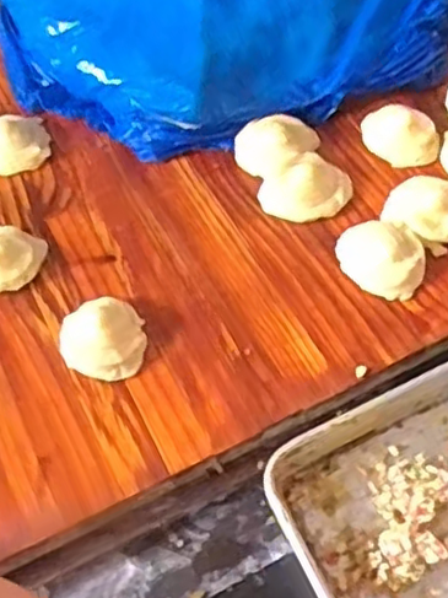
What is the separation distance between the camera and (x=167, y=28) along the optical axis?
87.3cm

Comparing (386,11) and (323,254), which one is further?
(386,11)

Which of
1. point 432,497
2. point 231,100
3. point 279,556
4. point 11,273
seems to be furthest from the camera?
point 231,100

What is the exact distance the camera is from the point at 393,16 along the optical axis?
86.2 centimetres

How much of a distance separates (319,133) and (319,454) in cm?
36.7

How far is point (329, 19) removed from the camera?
861 millimetres

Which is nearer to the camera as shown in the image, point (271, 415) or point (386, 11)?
point (271, 415)

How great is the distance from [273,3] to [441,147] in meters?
0.248

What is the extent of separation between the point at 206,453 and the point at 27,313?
238 millimetres

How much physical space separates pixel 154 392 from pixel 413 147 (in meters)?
0.376

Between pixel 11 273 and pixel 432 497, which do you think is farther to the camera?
pixel 11 273

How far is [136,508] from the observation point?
664 mm

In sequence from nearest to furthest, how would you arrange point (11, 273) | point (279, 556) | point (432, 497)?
1. point (432, 497)
2. point (279, 556)
3. point (11, 273)

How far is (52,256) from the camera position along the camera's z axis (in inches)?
31.10

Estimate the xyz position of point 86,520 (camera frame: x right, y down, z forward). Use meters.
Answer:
(-0.113, 0.182, 0.642)

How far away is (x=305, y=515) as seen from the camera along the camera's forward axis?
63.5 cm

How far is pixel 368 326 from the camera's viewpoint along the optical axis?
27.97 inches

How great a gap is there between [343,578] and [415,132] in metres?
0.459

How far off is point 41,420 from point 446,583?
365 mm

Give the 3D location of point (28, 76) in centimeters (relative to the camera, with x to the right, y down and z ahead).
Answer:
(-23.7, -27.1, 94.5)

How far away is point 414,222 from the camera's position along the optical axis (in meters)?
0.754

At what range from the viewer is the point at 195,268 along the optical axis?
30.55 inches

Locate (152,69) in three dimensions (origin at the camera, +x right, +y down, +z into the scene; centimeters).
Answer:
(-7.7, -24.7, 83.4)
